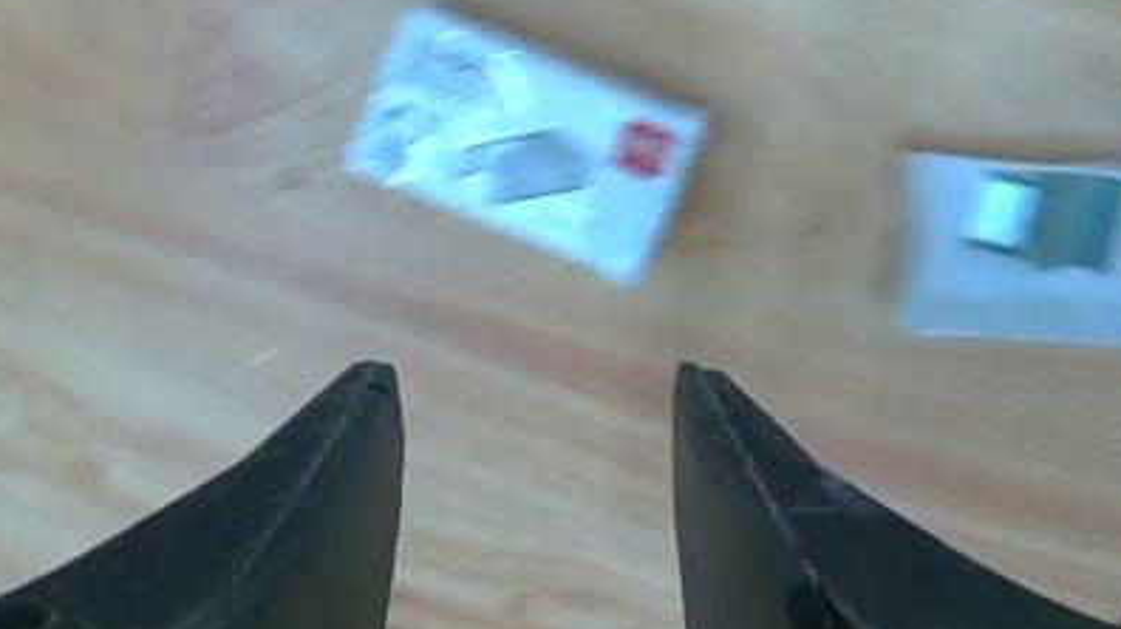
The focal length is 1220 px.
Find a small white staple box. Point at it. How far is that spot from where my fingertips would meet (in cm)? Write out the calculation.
Where the fingertips would meet: at (488, 399), depth ≈ 14.9 cm
Small white staple box: at (536, 145), depth ≈ 20.3 cm
Forward = object depth − fingertip depth = 20.3 − 14.9 = 5.4 cm
Right of the fingertips ≈ 0.6 cm
Down from the fingertips ≈ -3.5 cm
Total distance = √(forward² + right² + down²) = √(5.4² + 0.6² + (-3.5)²) = 6.5 cm
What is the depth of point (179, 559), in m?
0.088
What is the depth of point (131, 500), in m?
0.250
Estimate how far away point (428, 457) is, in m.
0.239
